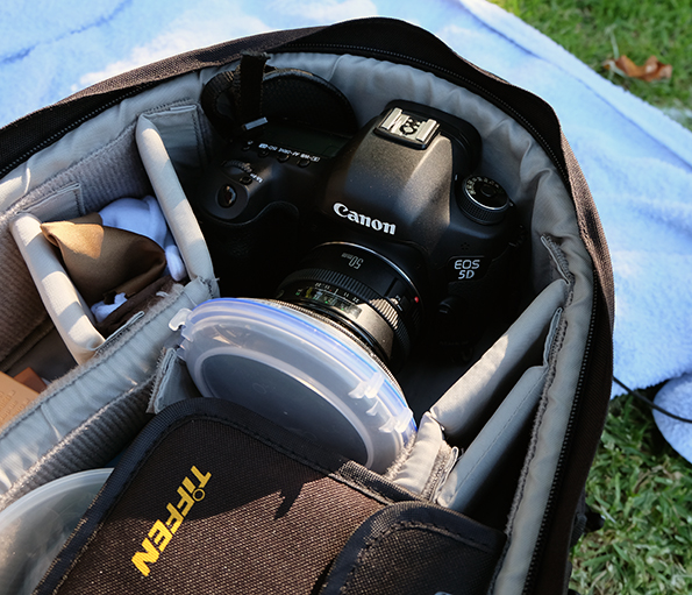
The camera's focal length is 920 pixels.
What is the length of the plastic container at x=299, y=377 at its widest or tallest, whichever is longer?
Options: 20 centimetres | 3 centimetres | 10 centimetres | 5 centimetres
10 centimetres
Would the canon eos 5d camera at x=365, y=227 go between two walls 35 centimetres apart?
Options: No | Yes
Yes
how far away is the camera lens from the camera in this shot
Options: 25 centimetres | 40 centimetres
40 centimetres
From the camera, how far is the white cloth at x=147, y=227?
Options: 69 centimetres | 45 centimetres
45 centimetres
